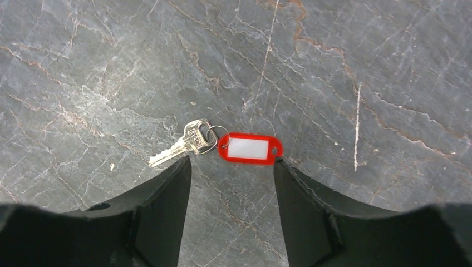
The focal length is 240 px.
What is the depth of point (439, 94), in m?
0.193
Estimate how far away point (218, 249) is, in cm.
18.7
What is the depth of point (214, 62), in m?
0.173
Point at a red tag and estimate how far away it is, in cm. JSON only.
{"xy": [246, 148], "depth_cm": 17.9}
